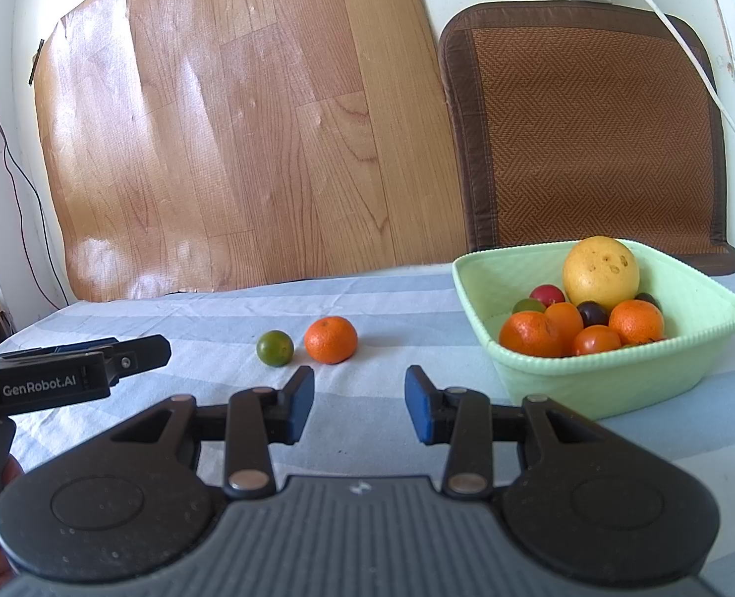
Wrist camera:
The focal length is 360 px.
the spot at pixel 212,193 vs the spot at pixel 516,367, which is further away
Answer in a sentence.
Comparing how far the spot at pixel 212,193 and the spot at pixel 516,367 are from the camera, the farther is the spot at pixel 212,193.
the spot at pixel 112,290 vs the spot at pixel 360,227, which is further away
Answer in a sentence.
Comparing how far the spot at pixel 112,290 and the spot at pixel 360,227 are from the camera, the farther is the spot at pixel 112,290.
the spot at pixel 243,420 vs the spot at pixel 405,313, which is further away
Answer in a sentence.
Comparing how far the spot at pixel 243,420 and the spot at pixel 405,313 are from the camera, the farther is the spot at pixel 405,313.
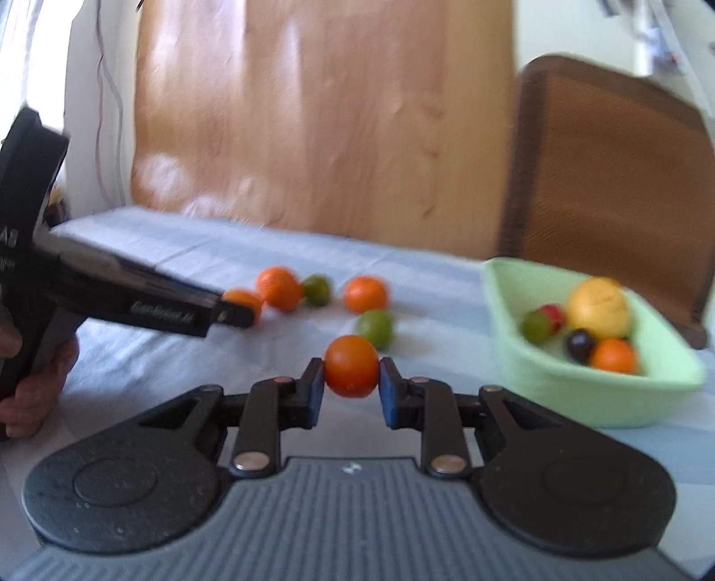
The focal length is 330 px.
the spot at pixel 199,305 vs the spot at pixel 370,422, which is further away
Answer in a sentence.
Comparing how far the spot at pixel 199,305 and the spot at pixel 370,422 are from the camera, the farther is the spot at pixel 370,422.
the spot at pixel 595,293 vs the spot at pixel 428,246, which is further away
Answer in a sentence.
Comparing how far the spot at pixel 595,293 and the spot at pixel 428,246 are from the camera, the farther is the spot at pixel 428,246.
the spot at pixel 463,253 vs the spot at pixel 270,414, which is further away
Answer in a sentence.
Comparing how far the spot at pixel 463,253 and the spot at pixel 270,414 are from the camera, the farther is the spot at pixel 463,253.
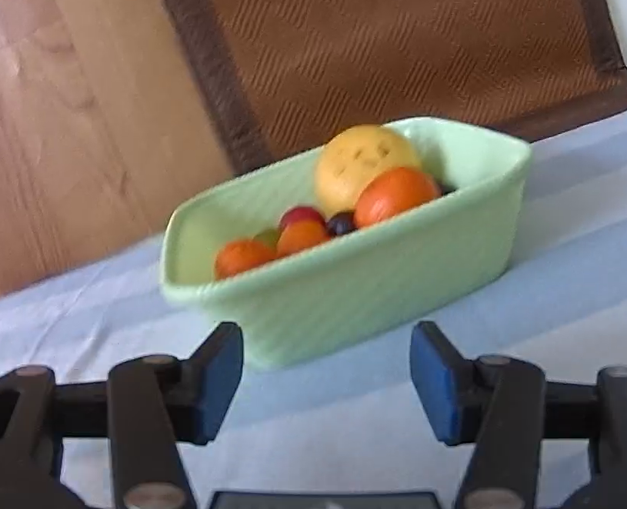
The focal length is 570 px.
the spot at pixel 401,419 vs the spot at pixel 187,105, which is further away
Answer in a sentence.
Comparing how far the spot at pixel 401,419 and the spot at pixel 187,105 are from the camera, the farther is the spot at pixel 187,105.
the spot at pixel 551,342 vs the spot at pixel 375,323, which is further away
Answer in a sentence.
Comparing how far the spot at pixel 551,342 and the spot at pixel 375,323 are from the camera, the farther is the spot at pixel 375,323.
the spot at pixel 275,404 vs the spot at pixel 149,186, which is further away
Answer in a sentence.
Comparing how far the spot at pixel 275,404 and the spot at pixel 149,186 are from the camera, the farther is the spot at pixel 149,186.
